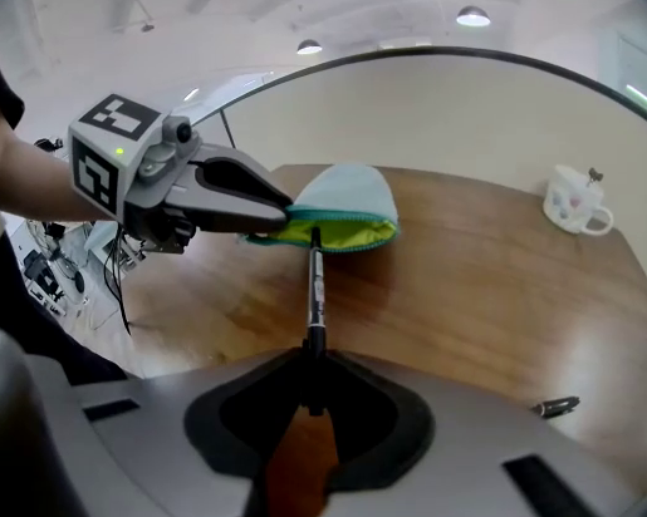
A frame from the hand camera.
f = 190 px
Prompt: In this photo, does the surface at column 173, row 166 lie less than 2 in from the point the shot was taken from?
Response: no

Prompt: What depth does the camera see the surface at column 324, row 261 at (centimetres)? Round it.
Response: roughly 23 cm

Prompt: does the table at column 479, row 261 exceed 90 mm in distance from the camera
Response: yes

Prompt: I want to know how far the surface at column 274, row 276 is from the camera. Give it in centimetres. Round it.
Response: roughly 23 cm

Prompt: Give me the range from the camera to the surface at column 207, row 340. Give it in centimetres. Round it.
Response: roughly 18 cm

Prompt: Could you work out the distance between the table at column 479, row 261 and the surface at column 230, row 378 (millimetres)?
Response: roughly 261 mm

